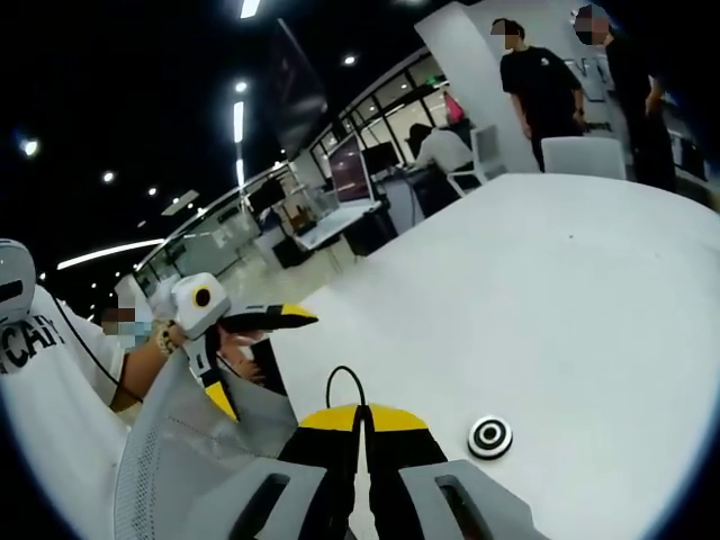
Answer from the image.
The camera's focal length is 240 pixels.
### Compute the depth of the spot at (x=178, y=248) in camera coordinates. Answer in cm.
approximately 405.9 cm

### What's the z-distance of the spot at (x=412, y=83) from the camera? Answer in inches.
approximately 103.5 in

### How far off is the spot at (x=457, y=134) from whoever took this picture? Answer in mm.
approximately 1722 mm

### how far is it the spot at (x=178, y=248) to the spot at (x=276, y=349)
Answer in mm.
approximately 5390 mm

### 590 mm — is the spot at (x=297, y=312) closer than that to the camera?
yes

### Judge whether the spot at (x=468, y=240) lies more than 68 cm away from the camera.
no

